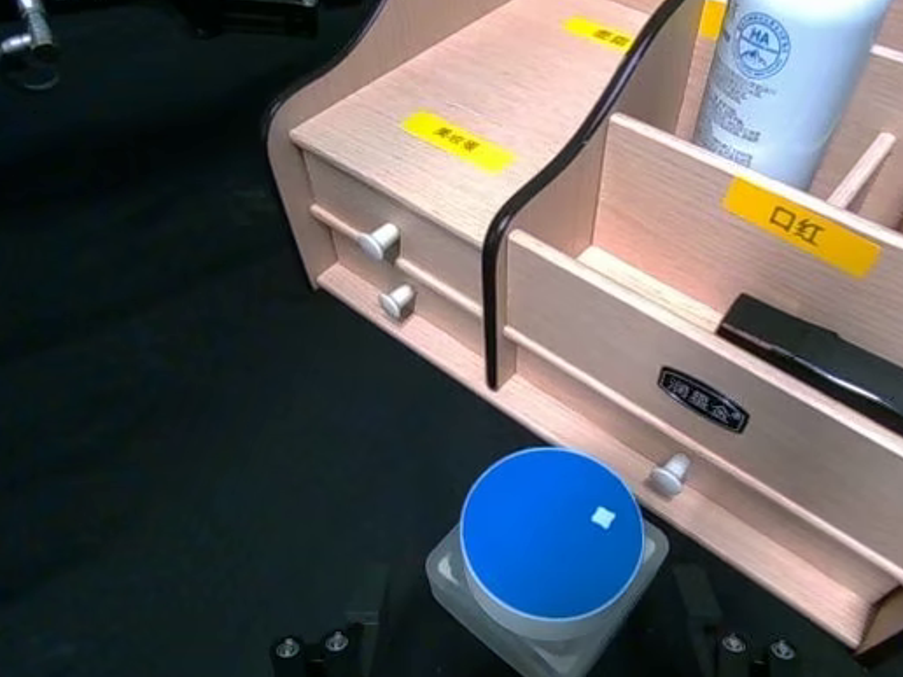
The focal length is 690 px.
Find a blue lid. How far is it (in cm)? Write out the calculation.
Position in the image: (550, 523)
Edges: (461, 534), (643, 534)
Span in the image = 643 - 461 = 182 px
Real span ≈ 5.2 cm
Depth = focal length × real span / span in the image = 690 × 5.2 / 182 = 19.7 cm
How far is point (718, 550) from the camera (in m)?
0.247
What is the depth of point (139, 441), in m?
0.279
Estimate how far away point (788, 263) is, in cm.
22.6
